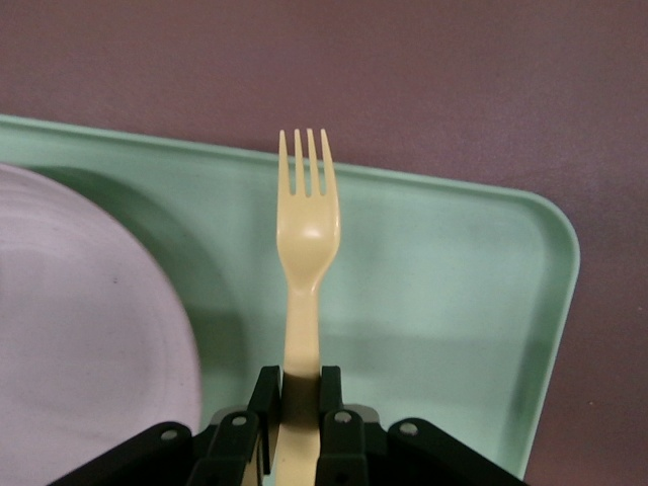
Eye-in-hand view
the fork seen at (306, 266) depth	15.4 cm
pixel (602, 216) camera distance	18.8 cm
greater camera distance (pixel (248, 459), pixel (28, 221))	pixel (28, 221)
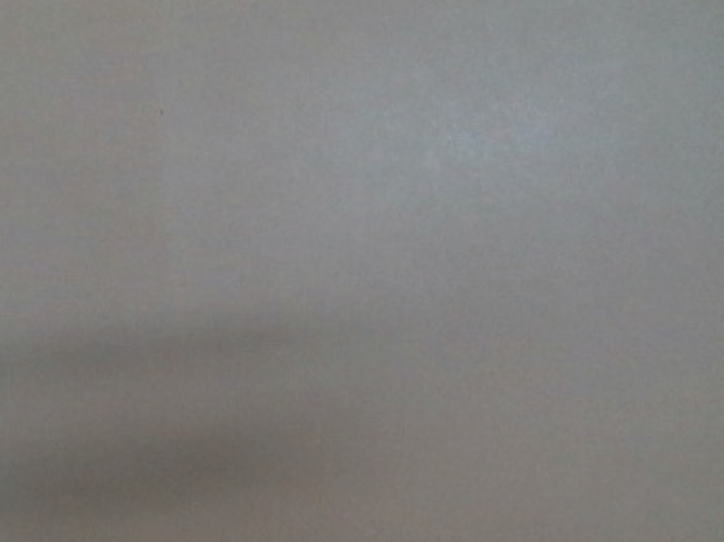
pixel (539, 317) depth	61.2 cm
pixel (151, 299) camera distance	60.0 cm
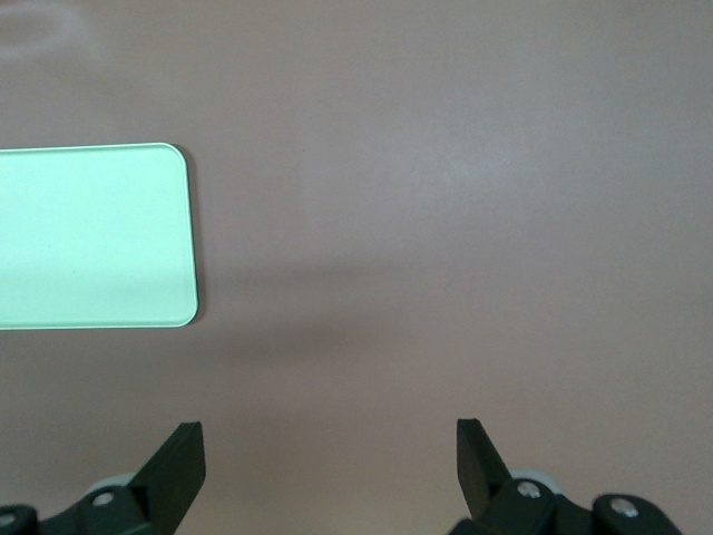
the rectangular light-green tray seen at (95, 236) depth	63.1 cm
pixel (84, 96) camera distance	60.6 cm
